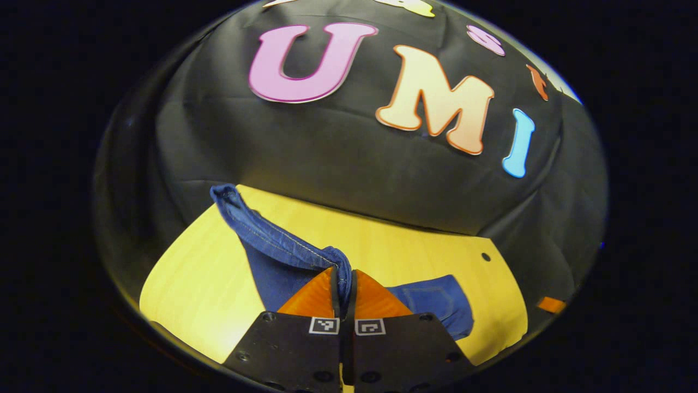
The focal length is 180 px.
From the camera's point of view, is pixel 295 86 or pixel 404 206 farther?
pixel 404 206

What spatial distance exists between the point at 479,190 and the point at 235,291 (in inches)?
27.01

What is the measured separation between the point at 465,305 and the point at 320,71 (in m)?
0.688

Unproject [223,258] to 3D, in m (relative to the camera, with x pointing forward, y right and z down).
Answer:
(0.277, -0.268, 0.145)

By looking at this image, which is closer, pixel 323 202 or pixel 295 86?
pixel 295 86

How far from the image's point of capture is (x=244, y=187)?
51.0cm

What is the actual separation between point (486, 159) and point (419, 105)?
0.262 meters

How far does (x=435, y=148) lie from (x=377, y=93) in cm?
20.9

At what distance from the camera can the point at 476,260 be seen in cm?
44.2

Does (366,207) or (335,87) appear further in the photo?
(366,207)

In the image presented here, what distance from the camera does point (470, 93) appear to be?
276 millimetres

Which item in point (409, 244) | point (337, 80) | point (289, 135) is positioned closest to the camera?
point (337, 80)

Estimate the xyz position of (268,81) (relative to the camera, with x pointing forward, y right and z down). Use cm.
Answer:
(29.6, -19.8, -32.8)

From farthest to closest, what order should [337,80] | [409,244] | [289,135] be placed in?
[409,244]
[289,135]
[337,80]

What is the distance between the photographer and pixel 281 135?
394 mm

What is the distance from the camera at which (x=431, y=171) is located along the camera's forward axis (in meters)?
0.415

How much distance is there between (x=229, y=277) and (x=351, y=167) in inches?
15.93

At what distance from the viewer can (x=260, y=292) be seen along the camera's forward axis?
0.237 meters

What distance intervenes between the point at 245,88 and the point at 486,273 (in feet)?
3.179

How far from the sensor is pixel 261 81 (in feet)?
0.966

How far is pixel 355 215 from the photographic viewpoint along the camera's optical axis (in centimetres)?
52.7

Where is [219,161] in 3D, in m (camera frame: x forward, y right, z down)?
(0.446, -0.433, -0.142)

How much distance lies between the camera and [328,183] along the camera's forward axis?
470mm
